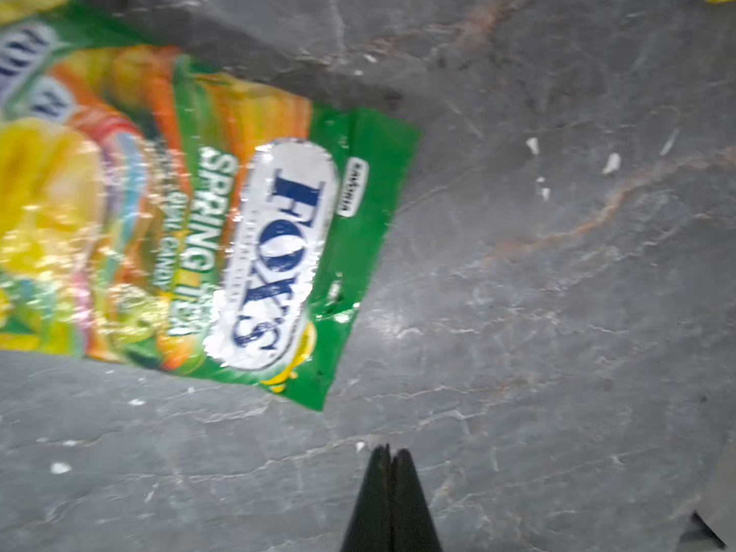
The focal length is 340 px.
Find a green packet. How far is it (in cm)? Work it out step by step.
Location: (159, 209)
Opposite edges: (114, 361), (170, 46)
Size in pixels = sqrt((170 - 114)^2 + (361 - 46)^2) = 320 px
Actual size: about 11.6 cm
Distance from the camera = focal length * actual size / size in pixels = 340 * 11.6 / 320 = 12.3 cm
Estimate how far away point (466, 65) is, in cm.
15.1
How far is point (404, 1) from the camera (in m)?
0.14
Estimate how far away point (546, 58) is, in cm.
15.6
